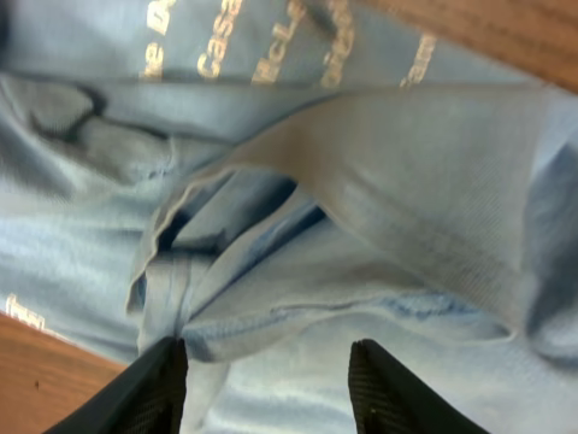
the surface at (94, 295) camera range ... 178 mm.
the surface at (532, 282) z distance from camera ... 154 mm.
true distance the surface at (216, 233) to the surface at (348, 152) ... 56 mm.
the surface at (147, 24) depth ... 125 mm.
